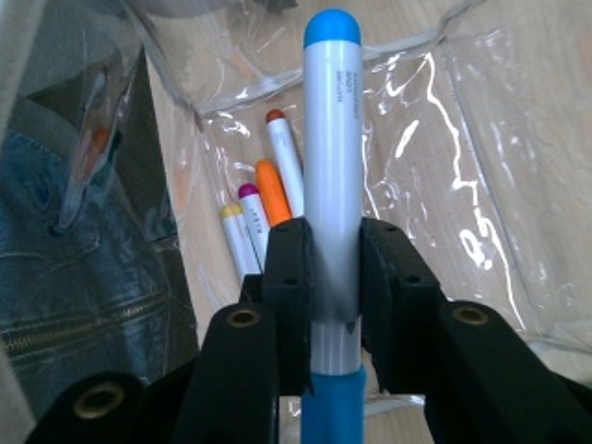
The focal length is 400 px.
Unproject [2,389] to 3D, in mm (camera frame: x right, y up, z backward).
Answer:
(-69, -39, -94)

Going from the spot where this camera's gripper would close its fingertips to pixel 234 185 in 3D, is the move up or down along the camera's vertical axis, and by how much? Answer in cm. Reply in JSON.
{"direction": "up", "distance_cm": 3.3}

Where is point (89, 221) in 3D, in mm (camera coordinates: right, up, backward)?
(-161, 1, -313)

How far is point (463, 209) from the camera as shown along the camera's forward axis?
0.959 feet

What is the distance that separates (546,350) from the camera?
0.283 metres

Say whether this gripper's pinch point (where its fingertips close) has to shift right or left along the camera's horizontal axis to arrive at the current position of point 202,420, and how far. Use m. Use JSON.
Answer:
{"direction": "left", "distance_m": 0.021}

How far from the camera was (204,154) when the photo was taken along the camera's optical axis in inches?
11.64

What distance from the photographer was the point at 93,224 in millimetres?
313

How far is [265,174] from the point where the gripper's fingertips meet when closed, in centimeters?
17.8

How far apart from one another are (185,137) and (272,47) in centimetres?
9.5

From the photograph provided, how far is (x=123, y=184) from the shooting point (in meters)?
0.322

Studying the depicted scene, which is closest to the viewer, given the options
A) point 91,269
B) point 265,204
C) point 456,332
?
point 456,332

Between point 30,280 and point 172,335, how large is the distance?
0.101m

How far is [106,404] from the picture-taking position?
0.056 m

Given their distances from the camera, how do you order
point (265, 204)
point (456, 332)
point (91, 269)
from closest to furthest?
point (456, 332)
point (265, 204)
point (91, 269)

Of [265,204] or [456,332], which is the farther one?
[265,204]

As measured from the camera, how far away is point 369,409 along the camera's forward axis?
27.7cm

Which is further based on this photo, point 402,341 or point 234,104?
point 234,104

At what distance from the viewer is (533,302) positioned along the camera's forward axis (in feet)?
0.939

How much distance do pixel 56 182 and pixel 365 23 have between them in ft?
0.885

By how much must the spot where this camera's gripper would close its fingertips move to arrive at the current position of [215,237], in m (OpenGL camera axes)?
(-0.068, -0.005, -0.178)

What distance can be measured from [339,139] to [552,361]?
27.7 cm

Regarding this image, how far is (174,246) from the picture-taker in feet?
0.986

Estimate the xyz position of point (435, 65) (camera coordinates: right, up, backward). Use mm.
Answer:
(106, 118, -302)

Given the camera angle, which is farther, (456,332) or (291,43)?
(291,43)

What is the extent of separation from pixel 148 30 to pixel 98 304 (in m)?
0.208

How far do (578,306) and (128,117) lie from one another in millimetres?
362
